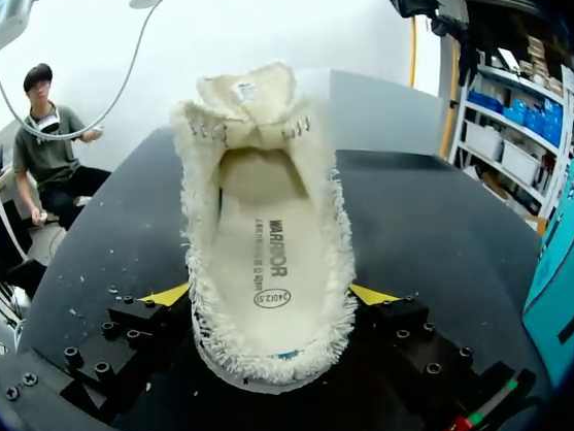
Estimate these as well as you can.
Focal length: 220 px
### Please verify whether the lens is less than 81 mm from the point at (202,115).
No.

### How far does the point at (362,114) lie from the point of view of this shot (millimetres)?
341 mm.

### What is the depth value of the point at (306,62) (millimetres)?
1255 mm.

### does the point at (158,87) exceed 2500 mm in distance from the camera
No.

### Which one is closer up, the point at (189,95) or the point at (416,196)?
The point at (416,196).

